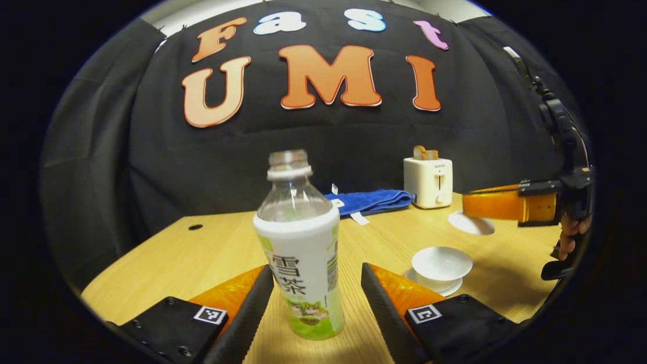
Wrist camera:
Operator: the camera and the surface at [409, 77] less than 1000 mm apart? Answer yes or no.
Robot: yes
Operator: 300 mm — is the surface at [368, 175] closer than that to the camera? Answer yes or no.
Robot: no
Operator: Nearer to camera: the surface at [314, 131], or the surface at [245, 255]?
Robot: the surface at [245, 255]
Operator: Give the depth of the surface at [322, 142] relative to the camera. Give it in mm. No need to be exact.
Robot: ~574 mm
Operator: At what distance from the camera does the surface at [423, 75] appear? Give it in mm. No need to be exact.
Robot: ~547 mm
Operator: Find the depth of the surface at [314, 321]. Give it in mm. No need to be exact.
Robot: ~104 mm
